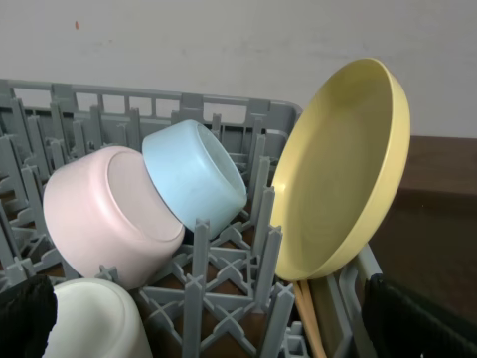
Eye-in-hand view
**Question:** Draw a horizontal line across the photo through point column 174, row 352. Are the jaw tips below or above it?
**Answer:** above

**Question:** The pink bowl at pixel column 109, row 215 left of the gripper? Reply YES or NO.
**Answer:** YES

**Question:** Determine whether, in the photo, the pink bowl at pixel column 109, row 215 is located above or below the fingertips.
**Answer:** above

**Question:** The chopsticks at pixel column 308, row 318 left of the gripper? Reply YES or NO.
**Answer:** NO

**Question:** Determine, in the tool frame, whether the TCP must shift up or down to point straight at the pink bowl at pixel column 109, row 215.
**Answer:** down

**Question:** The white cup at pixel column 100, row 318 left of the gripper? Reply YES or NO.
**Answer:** YES

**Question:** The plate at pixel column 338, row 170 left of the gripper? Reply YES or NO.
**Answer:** NO

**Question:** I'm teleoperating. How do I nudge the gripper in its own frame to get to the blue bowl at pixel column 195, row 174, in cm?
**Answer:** left 0.9cm, down 4.1cm and forward 17.0cm

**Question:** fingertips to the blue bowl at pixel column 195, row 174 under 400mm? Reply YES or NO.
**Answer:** YES

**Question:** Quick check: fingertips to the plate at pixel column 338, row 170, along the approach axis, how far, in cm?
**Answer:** around 17.8cm

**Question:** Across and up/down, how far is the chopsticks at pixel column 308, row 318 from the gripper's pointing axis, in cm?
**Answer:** right 7.8cm and down 13.0cm

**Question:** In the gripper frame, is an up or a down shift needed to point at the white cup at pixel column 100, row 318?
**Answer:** down

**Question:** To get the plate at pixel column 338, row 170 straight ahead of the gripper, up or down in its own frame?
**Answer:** down

